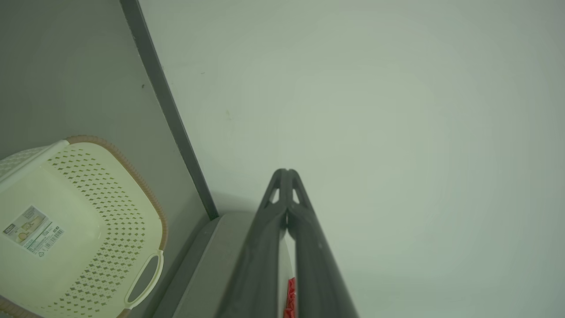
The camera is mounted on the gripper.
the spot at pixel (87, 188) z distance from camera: 15 inches.
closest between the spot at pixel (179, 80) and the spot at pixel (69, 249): The spot at pixel (69, 249).
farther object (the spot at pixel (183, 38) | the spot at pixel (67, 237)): The spot at pixel (183, 38).
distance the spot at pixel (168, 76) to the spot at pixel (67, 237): 17 inches.
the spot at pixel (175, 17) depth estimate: 20 inches.
